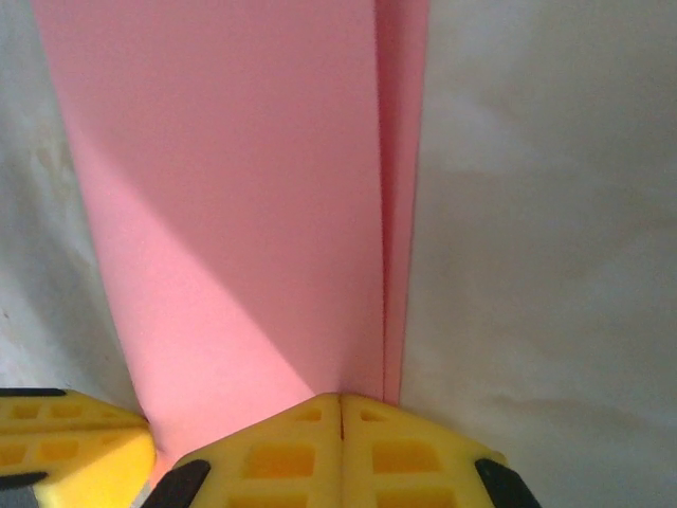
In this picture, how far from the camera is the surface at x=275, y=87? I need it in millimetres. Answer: It's 79 millimetres away.
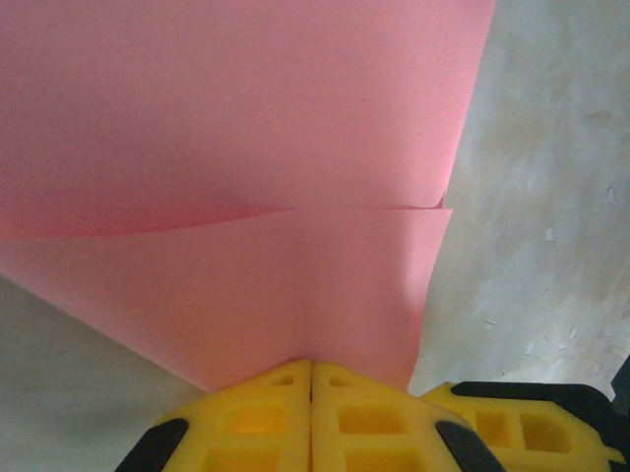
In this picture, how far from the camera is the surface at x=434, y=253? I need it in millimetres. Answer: It's 108 millimetres away.
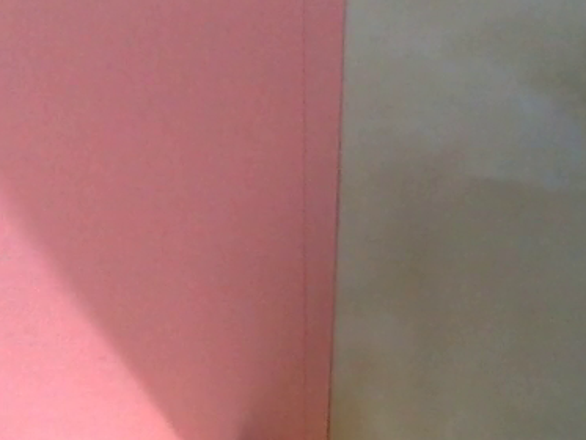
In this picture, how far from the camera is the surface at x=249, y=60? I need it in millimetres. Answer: It's 68 millimetres away.
